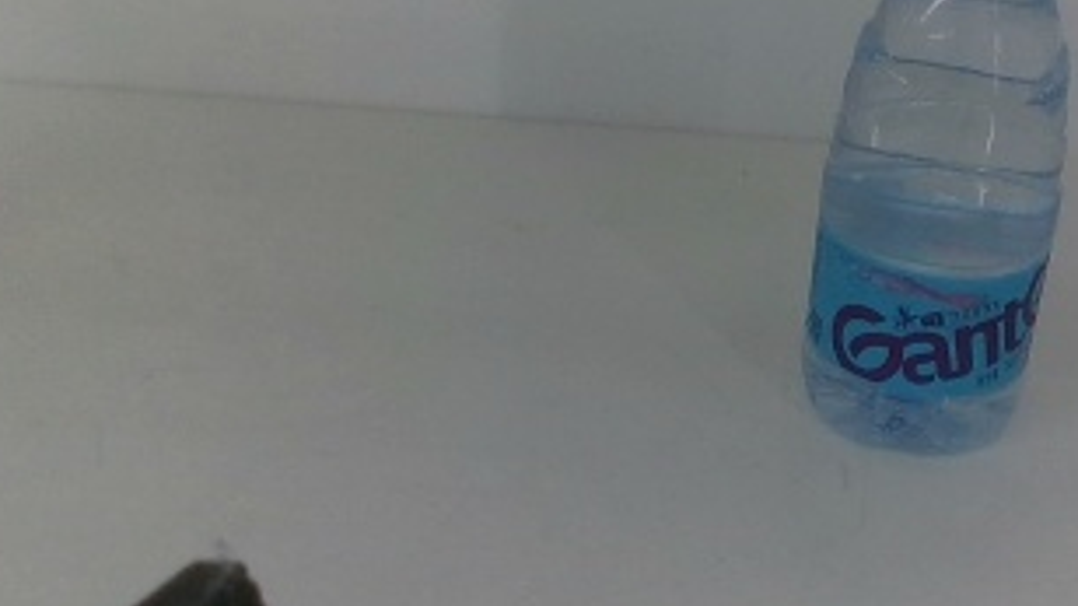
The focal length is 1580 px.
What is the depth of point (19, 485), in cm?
40.1
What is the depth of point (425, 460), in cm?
42.4
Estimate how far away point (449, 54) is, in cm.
61.9
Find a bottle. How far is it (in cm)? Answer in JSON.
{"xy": [943, 169], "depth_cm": 40.6}
